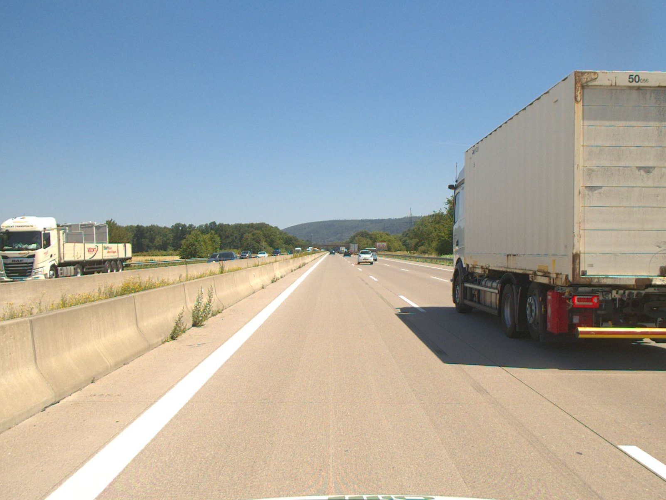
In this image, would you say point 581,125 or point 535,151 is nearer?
point 581,125

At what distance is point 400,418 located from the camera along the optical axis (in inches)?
247

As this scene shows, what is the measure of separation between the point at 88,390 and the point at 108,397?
2.07 ft

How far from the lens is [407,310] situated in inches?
684

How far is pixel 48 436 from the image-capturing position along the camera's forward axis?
18.2ft

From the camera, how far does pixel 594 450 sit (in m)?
5.22

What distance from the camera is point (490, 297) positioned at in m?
14.0

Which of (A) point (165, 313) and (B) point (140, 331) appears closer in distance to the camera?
(B) point (140, 331)

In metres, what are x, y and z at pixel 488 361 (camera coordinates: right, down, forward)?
(2.17, 1.48, 9.37)

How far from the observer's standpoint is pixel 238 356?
9718 mm

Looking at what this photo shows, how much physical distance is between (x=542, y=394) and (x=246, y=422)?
3.28 meters

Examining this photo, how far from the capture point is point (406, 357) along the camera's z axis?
383 inches

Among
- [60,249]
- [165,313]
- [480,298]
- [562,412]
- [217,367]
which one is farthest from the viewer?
[60,249]

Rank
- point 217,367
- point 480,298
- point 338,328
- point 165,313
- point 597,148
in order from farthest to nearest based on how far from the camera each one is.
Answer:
1. point 480,298
2. point 338,328
3. point 165,313
4. point 217,367
5. point 597,148

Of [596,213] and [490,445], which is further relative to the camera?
[596,213]

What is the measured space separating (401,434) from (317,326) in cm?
799

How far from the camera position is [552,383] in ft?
25.6

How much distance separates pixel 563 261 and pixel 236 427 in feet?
18.0

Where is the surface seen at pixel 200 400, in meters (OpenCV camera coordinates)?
(-1.36, 1.48, 6.98)

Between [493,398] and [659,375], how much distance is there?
2.67 m

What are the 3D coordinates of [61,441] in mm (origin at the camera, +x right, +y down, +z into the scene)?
(-2167, 1455, 5412)

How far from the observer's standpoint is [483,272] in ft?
46.9

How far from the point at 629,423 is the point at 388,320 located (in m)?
8.90
